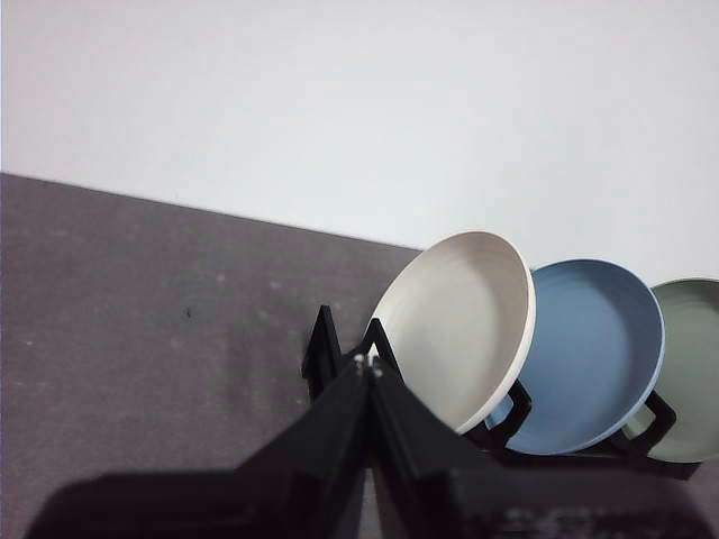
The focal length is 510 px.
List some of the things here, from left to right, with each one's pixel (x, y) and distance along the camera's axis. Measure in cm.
1. black dish rack: [324, 361], 45.4 cm
2. white plate: [458, 320], 46.8 cm
3. blue plate: [594, 358], 46.7 cm
4. green plate: [689, 377], 53.0 cm

